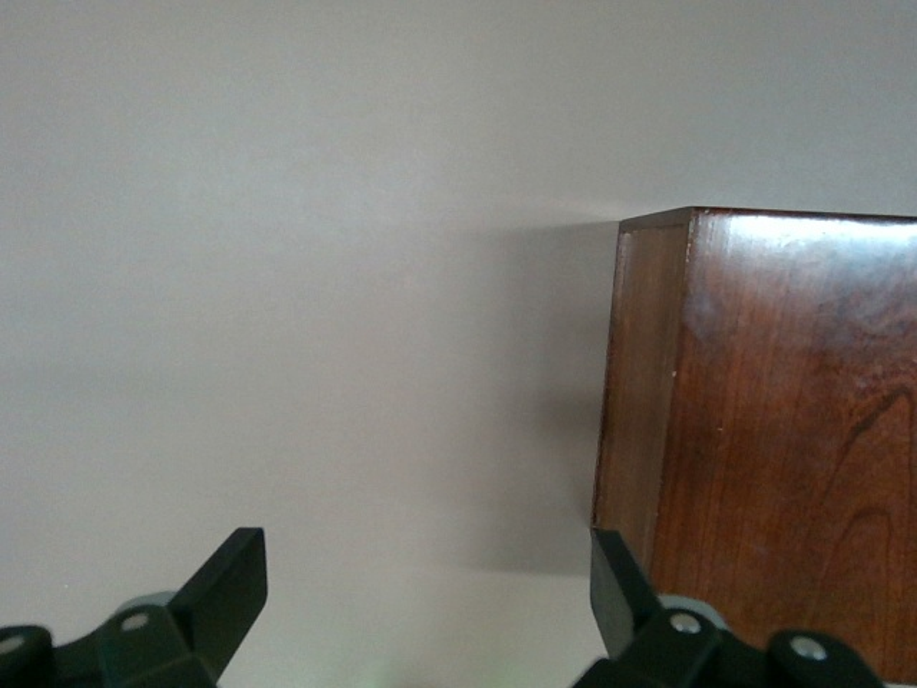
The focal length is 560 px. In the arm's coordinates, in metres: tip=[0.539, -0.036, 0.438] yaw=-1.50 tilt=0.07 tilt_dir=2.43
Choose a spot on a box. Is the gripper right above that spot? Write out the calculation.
Box: at (758, 430)
Where the gripper would land: (474, 350)
Error right in the picture: about 0.205 m
Error up in the picture: about -0.031 m
Picture right, in the arm's axes = (cos(yaw), sin(yaw)) = (cos(-1.50), sin(-1.50)) = (0.071, -0.997)
Picture up, in the arm's axes = (-sin(yaw), cos(yaw)) = (0.997, 0.071)
Move = error right * picture right + error up * picture up = 0.205 * (0.071, -0.997) + (-0.031) * (0.997, 0.071) = (-0.016, -0.207) m
New position = tip + move = (0.539, -0.036) + (-0.016, -0.207) = (0.523, -0.243) m
Length of the move = sqrt((-0.016)^2 + (-0.207)^2) = 0.208 m
Lined up (within 0.02 m)? 0.208 >= 0.02, so no
